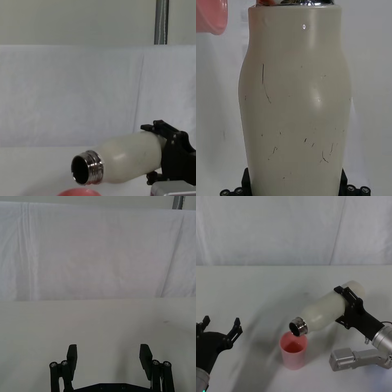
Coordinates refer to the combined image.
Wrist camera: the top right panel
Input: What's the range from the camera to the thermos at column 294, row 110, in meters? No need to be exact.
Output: It's roughly 0.10 meters from the lens.
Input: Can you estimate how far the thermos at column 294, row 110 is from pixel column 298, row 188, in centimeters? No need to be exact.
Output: Close to 5 centimeters.
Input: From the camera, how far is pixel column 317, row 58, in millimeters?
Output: Depth: 98 millimeters.
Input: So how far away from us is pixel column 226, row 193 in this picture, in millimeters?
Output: Its depth is about 138 millimeters.
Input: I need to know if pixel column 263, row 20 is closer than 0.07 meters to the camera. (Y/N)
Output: N
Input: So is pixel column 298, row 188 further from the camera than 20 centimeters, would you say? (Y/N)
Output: N
